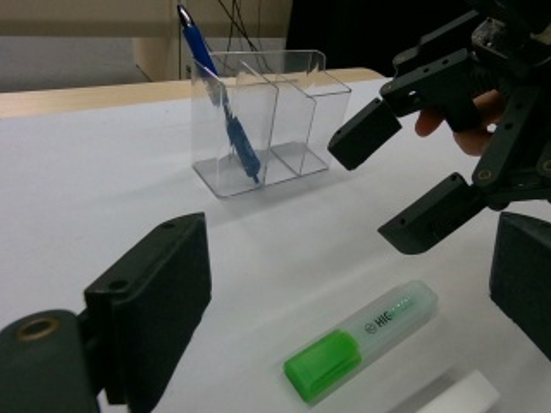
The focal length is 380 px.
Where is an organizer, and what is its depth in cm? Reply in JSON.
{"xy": [278, 92], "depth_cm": 28.2}
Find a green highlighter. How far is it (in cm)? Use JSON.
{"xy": [391, 317], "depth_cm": 24.2}
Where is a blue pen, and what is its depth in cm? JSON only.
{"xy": [191, 31], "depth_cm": 27.5}
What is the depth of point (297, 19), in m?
1.418
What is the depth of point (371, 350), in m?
0.225
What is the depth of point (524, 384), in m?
0.239
